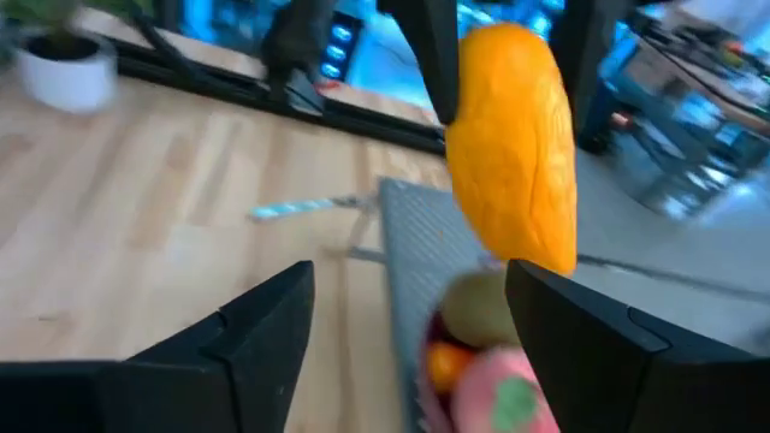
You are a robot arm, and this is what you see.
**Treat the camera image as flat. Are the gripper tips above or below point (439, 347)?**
The gripper tips appear above point (439, 347) in the camera image.

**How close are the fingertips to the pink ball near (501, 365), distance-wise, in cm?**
My estimate: 11.8 cm.

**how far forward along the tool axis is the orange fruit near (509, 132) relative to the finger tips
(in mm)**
About 57 mm along the axis.

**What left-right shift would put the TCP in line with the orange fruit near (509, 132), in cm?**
Probably 3.8 cm right.

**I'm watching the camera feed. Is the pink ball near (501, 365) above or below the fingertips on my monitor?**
The pink ball near (501, 365) appears below the fingertips in the photo.

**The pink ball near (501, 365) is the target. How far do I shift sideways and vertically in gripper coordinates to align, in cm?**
Move the gripper 4.9 cm right and 8.6 cm down.

